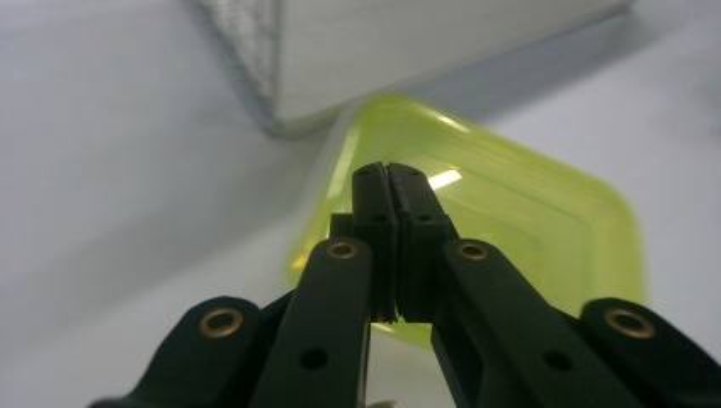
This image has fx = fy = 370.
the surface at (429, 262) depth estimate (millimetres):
86
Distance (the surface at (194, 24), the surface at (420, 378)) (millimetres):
244
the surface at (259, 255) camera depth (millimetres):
184
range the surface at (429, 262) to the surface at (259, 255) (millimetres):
119
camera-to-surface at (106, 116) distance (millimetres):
194
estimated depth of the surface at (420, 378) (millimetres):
175
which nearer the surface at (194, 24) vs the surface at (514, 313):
surface at (514, 313)
